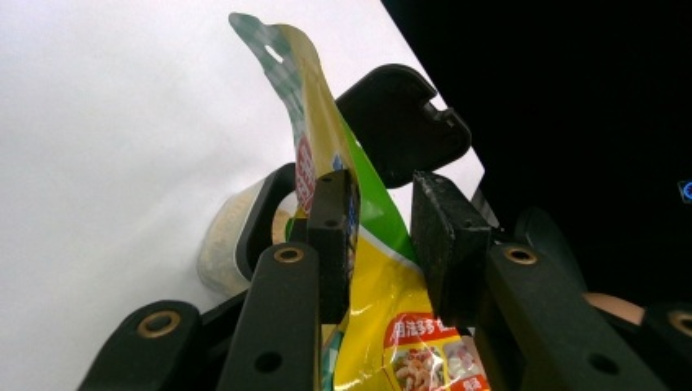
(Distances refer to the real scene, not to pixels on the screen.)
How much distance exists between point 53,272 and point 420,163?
8.38 inches

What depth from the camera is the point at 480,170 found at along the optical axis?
1.699 feet

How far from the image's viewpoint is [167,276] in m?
0.23

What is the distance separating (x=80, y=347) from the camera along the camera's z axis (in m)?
0.19

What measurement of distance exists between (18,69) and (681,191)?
148.5cm

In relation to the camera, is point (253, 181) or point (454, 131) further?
point (253, 181)

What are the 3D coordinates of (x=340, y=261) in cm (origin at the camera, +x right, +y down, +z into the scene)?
(-0.1, 1.5, 8.0)

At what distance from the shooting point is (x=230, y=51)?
293mm

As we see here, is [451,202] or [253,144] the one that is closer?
[451,202]

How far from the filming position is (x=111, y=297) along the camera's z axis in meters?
0.20

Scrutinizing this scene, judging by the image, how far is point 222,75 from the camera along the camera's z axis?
28.3 centimetres

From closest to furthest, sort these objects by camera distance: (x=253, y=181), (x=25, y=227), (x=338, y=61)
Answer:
(x=25, y=227) → (x=253, y=181) → (x=338, y=61)

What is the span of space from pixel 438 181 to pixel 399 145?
102 millimetres

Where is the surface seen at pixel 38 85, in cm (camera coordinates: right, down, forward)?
(-17.8, -6.4, 20.4)

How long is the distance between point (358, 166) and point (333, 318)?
0.147 feet

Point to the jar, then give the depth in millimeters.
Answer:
(226, 245), 213 millimeters

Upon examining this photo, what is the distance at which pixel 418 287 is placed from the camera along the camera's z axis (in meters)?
0.10

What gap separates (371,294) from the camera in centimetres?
9.9
